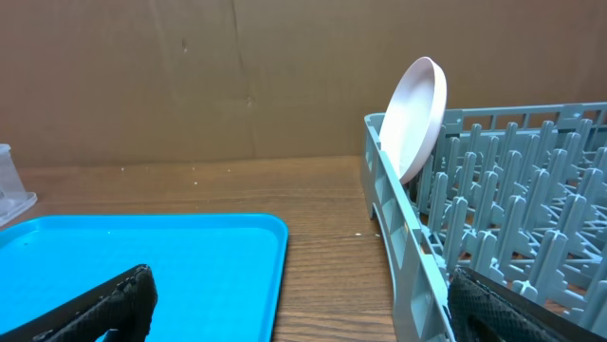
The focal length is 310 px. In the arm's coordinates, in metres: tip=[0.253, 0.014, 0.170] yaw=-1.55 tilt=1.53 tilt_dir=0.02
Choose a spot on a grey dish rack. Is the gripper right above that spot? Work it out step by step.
Grey dish rack: at (513, 218)
Where the gripper would land: below the image
Error right in the image ~ 0.193 m
Error up in the image ~ 0.170 m
Image right, in the arm's axes = (cos(yaw), sin(yaw)) = (cos(-1.55), sin(-1.55)) = (0.021, -1.000)
Image up, in the arm's axes = (-sin(yaw), cos(yaw)) = (1.000, 0.021)
Move = error right * image right + error up * image up = 0.193 * (0.021, -1.000) + 0.170 * (1.000, 0.021) = (0.174, -0.189) m
Goal = tip + move = (0.253, 0.014) + (0.174, -0.189) = (0.427, -0.175) m
Length of the move = sqrt(0.174**2 + (-0.189)**2) = 0.257 m
Lined up (within 0.02 m)? 0.257 >= 0.02, so no
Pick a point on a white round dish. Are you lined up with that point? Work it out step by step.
White round dish: at (412, 123)
Where the gripper would land: below the image
Error right in the image ~ 0.158 m
Error up in the image ~ 0.374 m
Image right, in the arm's axes = (cos(yaw), sin(yaw)) = (cos(-1.55), sin(-1.55)) = (0.021, -1.000)
Image up, in the arm's axes = (-sin(yaw), cos(yaw)) = (1.000, 0.021)
Move = error right * image right + error up * image up = 0.158 * (0.021, -1.000) + 0.374 * (1.000, 0.021) = (0.377, -0.150) m
Goal = tip + move = (0.253, 0.014) + (0.377, -0.150) = (0.630, -0.136) m
Length of the move = sqrt(0.377**2 + (-0.150)**2) = 0.406 m
Lined up (within 0.02 m)? 0.406 >= 0.02, so no
